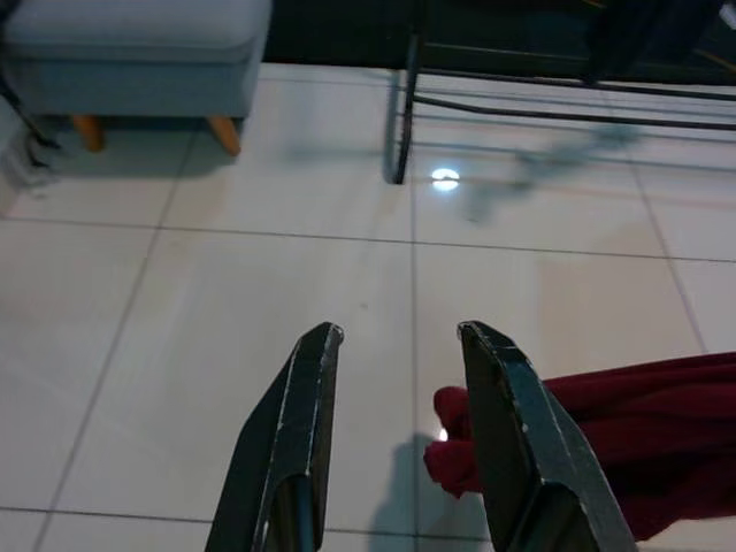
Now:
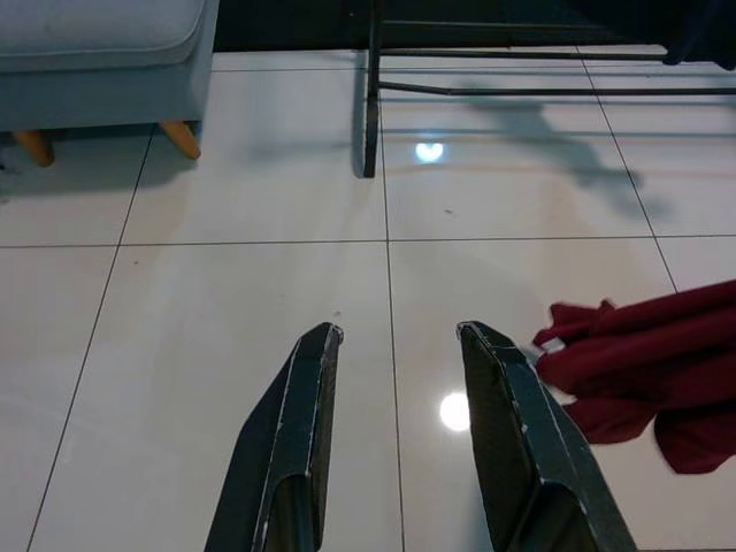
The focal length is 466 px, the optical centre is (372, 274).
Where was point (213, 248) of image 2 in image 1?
[247, 238]
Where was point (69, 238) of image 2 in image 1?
[113, 218]
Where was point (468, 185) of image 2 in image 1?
[491, 198]
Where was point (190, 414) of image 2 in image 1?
[217, 388]
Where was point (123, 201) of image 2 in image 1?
[164, 189]
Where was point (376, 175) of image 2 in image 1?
[406, 182]
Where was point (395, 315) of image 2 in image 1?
[417, 312]
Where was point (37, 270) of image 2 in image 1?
[81, 245]
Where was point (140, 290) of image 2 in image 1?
[177, 270]
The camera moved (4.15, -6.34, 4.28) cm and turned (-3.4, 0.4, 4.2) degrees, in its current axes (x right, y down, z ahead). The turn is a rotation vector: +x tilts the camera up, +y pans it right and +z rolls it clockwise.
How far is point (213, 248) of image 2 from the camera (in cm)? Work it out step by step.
In image 1: (247, 238)
Lens distortion: small
Corrected for the turn = (247, 238) rotated by (3.4, -0.4, -4.2) degrees = (239, 219)
Parallax in y = 219 − 248 = -29 px
Pixels from centre = 219 − 274 = -55 px
Depth = (focal length × move down − pixels from centre × move ahead) / parallax = (466 × (-6.34) − (-55) × 4.28) / (-29) = (-2954.44 − (-235.4)) / (-29) = -2719.04 / (-29) = 93.8 cm
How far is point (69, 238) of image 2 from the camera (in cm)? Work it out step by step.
In image 1: (113, 218)
Lens distortion: small
Corrected for the turn = (113, 218) rotated by (3.4, -0.4, -4.2) degrees = (102, 209)
Parallax in x = 102 − 69 = 33 px
Pixels from centre = 102 − 372 = -270 px
Depth = (focal length × move right − pixels from centre × move ahead) / parallax = (466 × 4.15 − (-270) × 4.28) / 33 = (1933.9 − (-1155.6)) / 33 = 3089.5 / 33 = 93.6 cm
